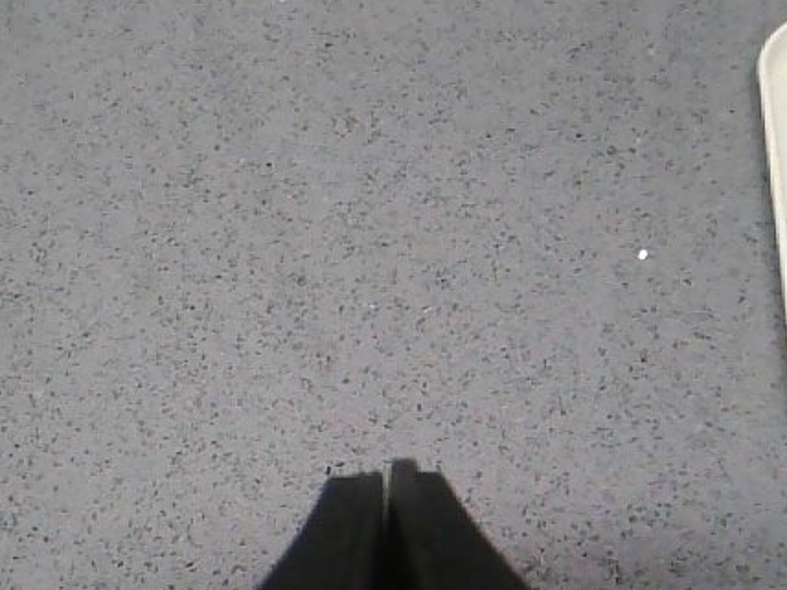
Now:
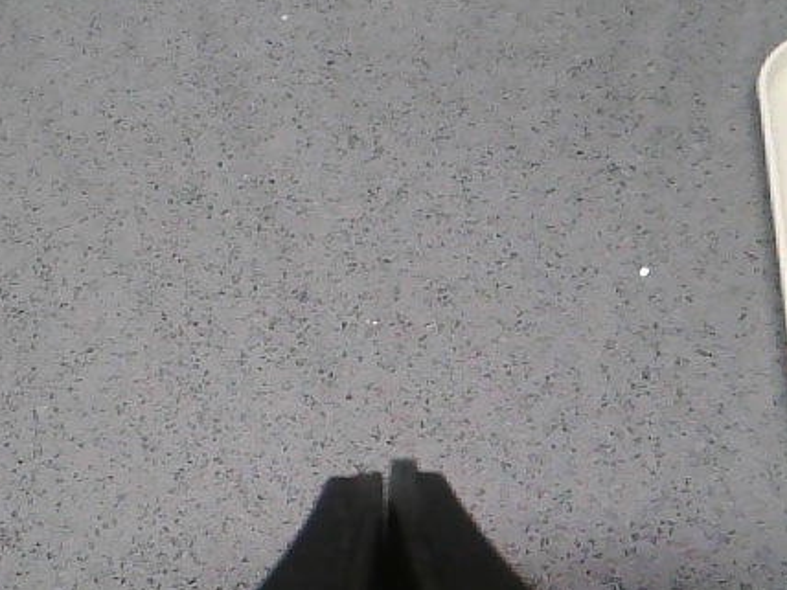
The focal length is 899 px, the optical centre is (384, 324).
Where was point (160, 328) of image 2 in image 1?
[157, 312]
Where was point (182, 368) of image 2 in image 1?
[179, 352]
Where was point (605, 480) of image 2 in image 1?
[603, 463]
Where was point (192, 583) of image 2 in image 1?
[189, 566]
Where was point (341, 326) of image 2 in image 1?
[338, 309]
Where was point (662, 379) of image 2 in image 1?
[660, 362]
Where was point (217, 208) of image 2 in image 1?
[214, 192]
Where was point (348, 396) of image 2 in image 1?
[345, 379]
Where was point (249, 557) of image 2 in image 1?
[246, 540]
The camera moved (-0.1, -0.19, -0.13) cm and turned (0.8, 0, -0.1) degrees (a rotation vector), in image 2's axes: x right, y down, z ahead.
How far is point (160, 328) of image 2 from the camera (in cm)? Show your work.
In image 1: (157, 312)
Lens distortion: small
With the camera's turn undone = (157, 312) rotated by (-0.8, 0, 0.1) degrees = (157, 324)
Shift in y = 324 - 328 = -4 px, too small to triangulate
Depth by eye ~ 39.5 cm
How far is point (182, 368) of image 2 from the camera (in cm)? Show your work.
In image 1: (179, 352)
Lens distortion: small
With the camera's turn undone = (179, 352) rotated by (-0.8, 0, 0.1) degrees = (179, 364)
Shift in y = 364 - 368 = -4 px, too small to triangulate
Depth by eye ~ 38.3 cm
